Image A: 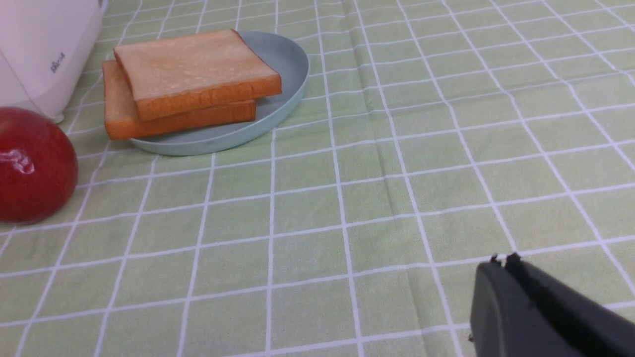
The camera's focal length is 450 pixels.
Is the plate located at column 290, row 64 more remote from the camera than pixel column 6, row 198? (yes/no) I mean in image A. Yes
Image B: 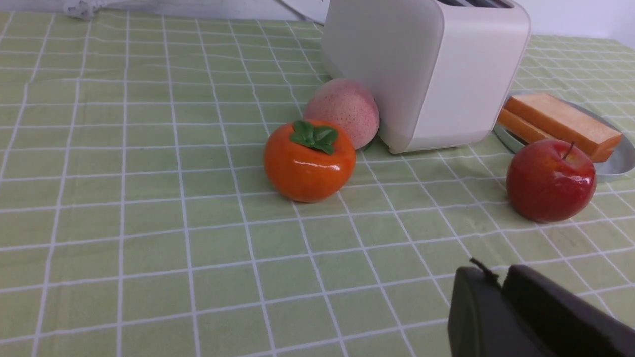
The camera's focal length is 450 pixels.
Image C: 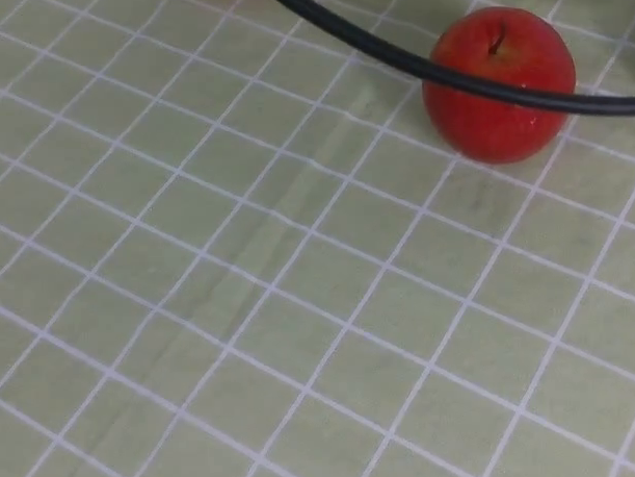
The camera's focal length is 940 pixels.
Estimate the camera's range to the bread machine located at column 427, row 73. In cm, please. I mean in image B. 41.2 cm
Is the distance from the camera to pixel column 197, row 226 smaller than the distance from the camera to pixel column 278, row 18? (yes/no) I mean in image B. Yes
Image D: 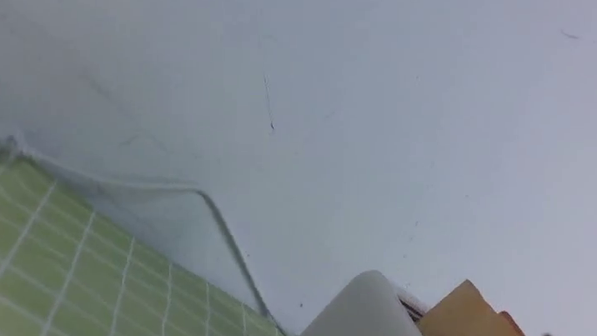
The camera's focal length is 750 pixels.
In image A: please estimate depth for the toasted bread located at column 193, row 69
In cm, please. 38.2 cm
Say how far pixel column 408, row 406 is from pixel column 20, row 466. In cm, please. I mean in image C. 19.4 cm
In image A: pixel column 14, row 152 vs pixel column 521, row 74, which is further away Pixel column 521, row 74
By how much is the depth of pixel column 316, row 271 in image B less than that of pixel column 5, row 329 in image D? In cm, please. 16.3 cm
